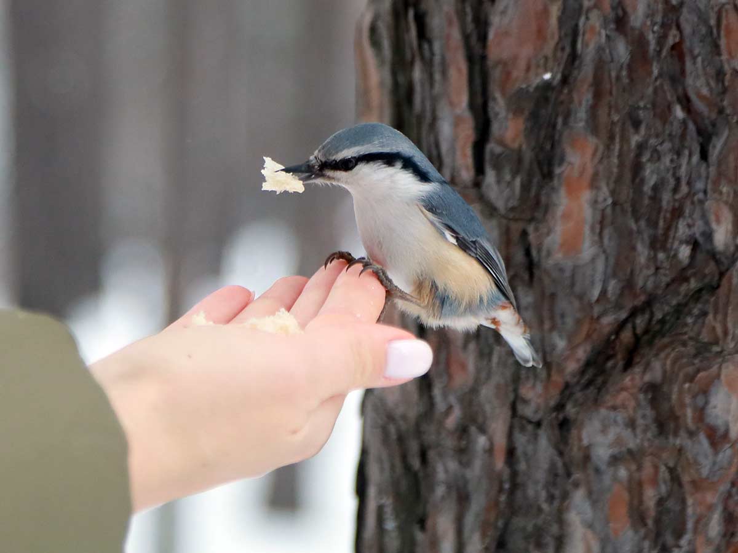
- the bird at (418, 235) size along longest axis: 12.3 centimeters
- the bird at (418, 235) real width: 4.6 centimeters
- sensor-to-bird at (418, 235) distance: 46.9 centimeters
